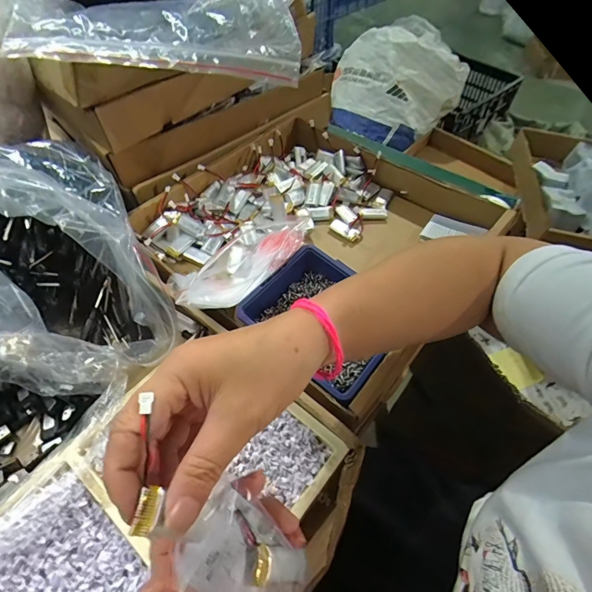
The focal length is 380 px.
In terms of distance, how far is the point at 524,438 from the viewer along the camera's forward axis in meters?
0.551

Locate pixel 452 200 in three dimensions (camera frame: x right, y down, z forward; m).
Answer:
(0.212, -0.130, 0.509)

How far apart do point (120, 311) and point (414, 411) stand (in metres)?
0.717

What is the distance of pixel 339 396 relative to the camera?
337mm

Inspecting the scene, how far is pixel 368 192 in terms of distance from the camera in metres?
0.560

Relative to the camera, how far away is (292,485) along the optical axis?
0.319 meters

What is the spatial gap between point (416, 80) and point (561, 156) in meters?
0.534

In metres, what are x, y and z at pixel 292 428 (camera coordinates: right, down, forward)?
(-0.003, 0.121, 0.344)

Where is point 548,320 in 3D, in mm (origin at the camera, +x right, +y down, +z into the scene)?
(166, 16, 246)

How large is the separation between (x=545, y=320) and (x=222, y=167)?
0.463 metres

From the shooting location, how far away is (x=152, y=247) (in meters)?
0.483

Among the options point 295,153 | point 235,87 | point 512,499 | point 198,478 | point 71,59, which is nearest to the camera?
point 198,478

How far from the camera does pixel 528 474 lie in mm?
262

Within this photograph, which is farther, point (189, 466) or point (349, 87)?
point (349, 87)

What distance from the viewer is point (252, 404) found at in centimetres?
18.1

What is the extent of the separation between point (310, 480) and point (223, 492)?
0.134 metres

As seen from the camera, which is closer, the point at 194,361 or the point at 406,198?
the point at 194,361

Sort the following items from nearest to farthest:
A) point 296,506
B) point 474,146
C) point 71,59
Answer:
point 296,506 → point 71,59 → point 474,146

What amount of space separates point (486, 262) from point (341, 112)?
3.593ft

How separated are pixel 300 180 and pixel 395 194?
0.479 feet

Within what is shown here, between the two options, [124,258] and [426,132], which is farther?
[426,132]

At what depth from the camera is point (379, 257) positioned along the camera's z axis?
1.698ft

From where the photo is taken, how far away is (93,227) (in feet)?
1.255
